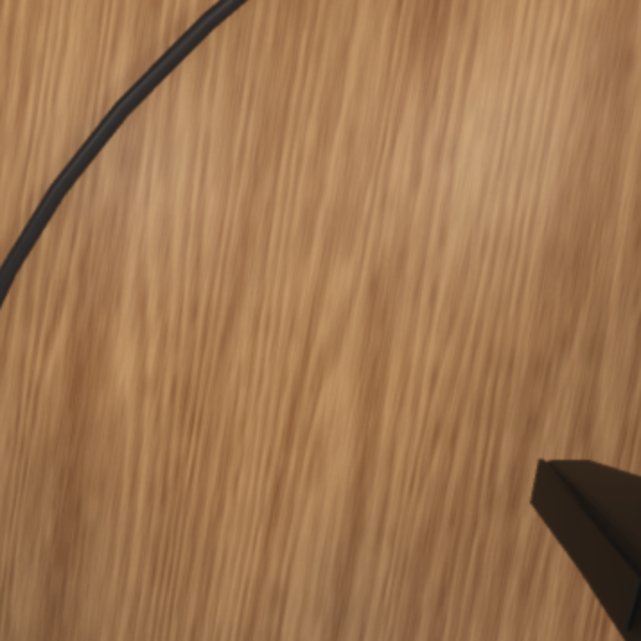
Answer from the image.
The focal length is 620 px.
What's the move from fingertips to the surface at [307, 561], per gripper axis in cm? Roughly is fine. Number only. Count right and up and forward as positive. 2, -6, 6
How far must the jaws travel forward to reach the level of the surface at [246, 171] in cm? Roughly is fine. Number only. 9
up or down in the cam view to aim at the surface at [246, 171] up
